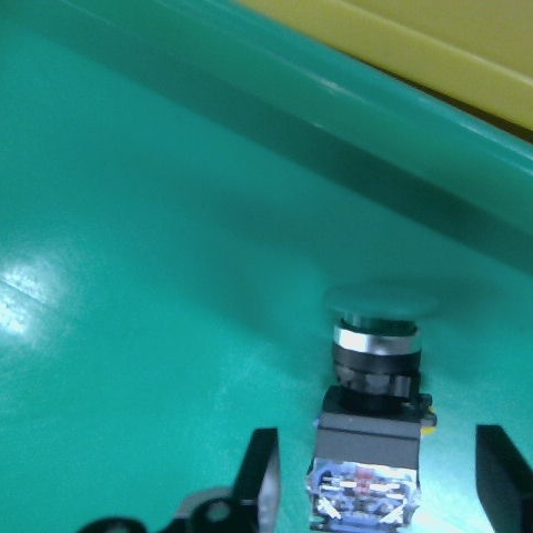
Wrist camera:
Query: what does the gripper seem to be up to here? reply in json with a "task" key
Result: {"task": "picking up a push button switch from a green bin"}
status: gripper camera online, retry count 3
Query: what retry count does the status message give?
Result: the retry count is 3.
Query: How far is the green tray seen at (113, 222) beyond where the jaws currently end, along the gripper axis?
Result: 1.8 inches
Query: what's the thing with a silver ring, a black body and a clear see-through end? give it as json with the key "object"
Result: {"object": "push button switch"}
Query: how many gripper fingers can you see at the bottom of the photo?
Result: two fingers
